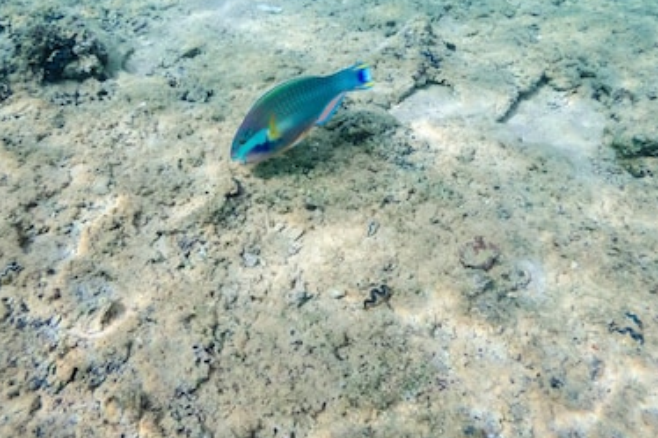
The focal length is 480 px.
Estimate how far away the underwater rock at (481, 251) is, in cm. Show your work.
Endpoints: (458, 254), (499, 254)
True size: about 21.6 cm
Apparent size = 499 - 458 = 41 px
Depth = focal length * true size / apparent size = 480 * 21.6 / 41 = 252.9 cm
